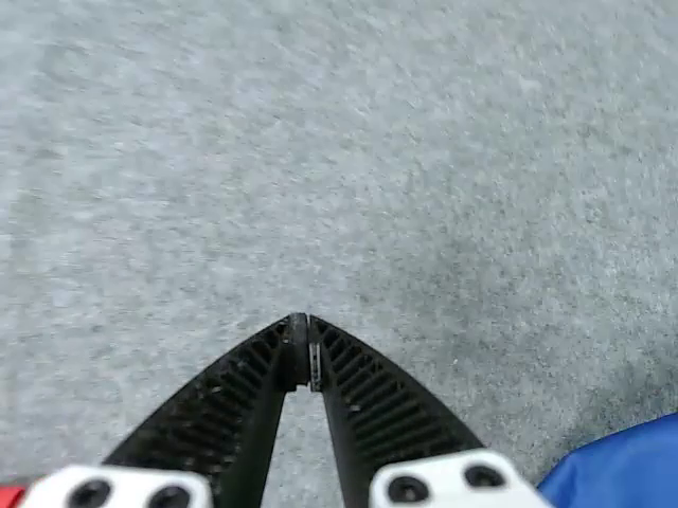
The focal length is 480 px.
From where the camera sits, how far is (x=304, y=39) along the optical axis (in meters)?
0.356

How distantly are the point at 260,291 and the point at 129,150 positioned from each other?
129mm

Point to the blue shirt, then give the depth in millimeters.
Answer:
[625,470], 266 millimeters

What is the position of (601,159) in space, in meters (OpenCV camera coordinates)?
(0.195, -0.064, 0.343)

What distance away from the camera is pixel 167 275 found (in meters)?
0.288

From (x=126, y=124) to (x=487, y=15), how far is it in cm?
28.0

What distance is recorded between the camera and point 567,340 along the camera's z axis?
0.977ft

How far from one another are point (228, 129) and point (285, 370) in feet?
0.787

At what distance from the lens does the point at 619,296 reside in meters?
0.310

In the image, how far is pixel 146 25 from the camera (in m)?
0.349

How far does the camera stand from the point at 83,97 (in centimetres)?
32.5

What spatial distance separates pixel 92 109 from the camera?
32.3 cm

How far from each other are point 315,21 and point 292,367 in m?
0.313

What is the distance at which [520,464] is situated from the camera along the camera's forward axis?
0.272 metres

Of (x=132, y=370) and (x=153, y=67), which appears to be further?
(x=153, y=67)

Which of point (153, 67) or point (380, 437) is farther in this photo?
point (153, 67)

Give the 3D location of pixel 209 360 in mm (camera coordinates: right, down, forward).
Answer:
(-66, 63, 274)

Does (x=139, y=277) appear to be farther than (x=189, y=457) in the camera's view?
Yes
